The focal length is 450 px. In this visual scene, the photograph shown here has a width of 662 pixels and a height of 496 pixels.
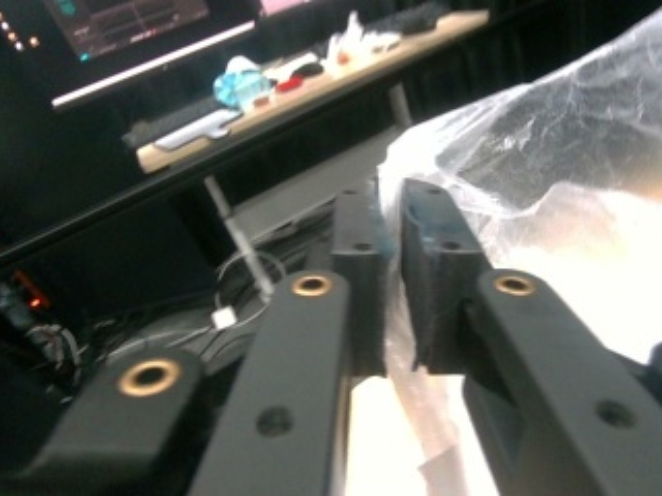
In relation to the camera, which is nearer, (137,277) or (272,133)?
(272,133)

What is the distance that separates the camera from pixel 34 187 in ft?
5.181

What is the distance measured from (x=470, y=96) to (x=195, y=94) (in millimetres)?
1357

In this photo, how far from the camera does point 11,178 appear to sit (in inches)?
60.88

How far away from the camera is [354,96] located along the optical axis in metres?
1.012

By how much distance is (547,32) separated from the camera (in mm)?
1199

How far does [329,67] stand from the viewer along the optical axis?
4.031ft

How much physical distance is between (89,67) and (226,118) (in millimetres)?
436

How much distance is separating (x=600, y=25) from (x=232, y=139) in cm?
104.3

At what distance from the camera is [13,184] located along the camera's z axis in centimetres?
155.5

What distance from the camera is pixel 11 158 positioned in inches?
59.99

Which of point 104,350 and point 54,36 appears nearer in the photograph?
point 54,36

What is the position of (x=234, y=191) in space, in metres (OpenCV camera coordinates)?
(-0.323, -0.193, 1.554)

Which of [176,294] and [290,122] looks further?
[176,294]

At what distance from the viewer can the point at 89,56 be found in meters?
1.216

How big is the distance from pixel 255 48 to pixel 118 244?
2.610ft

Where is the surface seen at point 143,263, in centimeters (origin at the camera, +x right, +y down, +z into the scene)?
(-65.3, 5.5, 162.8)

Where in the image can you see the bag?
(650,156)
